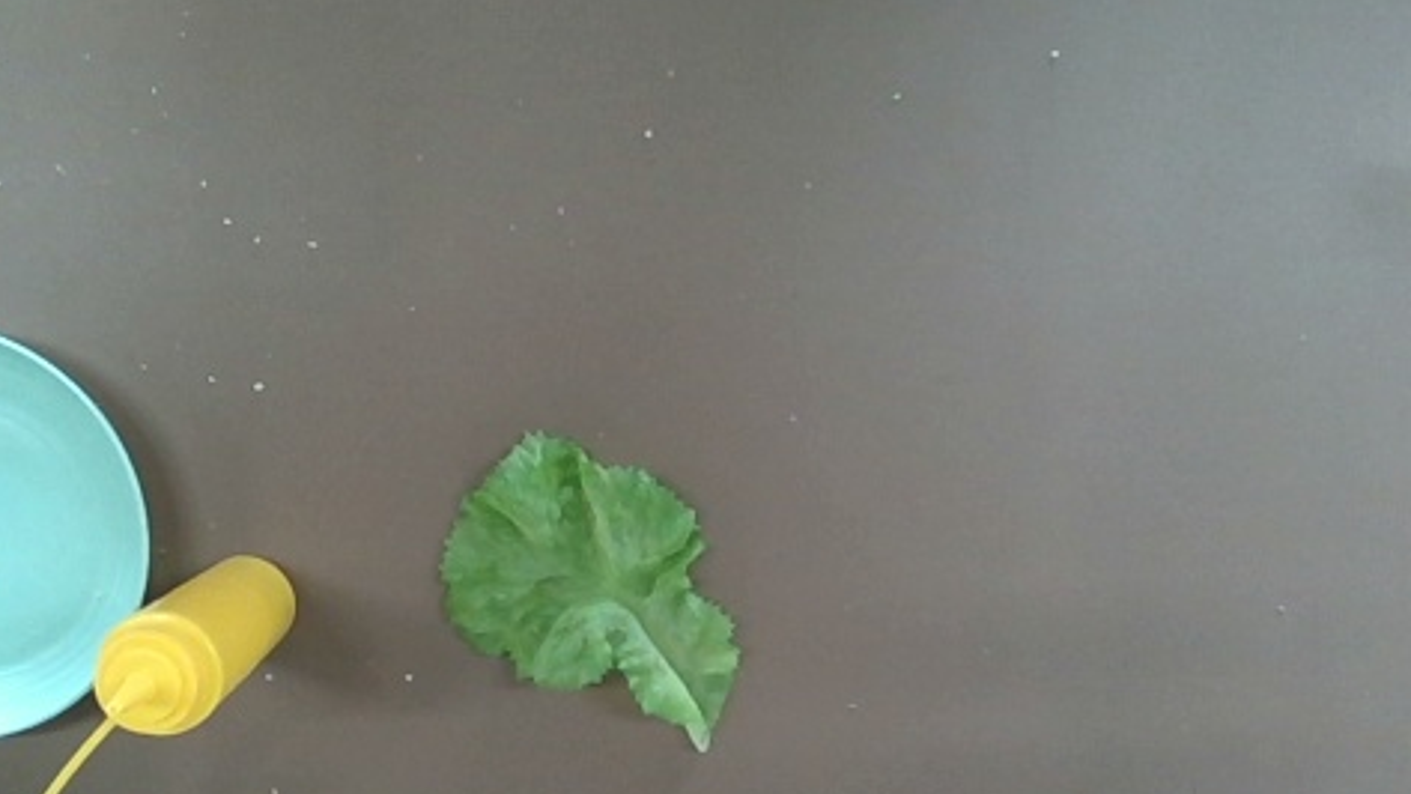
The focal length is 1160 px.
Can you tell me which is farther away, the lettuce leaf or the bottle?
The lettuce leaf
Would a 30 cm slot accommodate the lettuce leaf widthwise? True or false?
True
